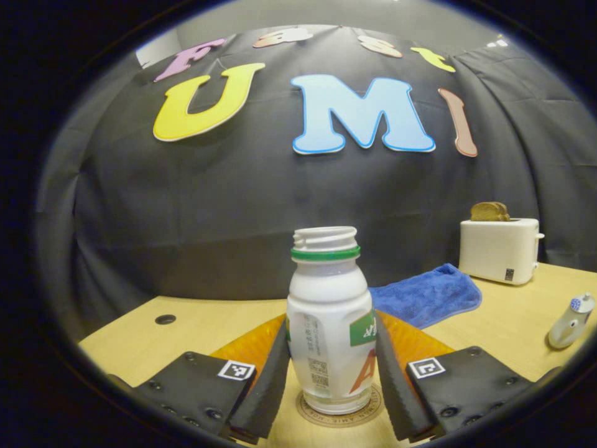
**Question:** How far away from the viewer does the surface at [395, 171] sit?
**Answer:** 40.6 cm

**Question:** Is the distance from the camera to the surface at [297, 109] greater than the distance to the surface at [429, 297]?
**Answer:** Yes

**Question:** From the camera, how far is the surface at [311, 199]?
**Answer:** 41.1 cm

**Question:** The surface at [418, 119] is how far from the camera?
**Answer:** 39.9 cm

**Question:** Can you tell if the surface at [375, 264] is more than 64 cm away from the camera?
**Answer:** No

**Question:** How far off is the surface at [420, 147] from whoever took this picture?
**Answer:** 39.8 cm

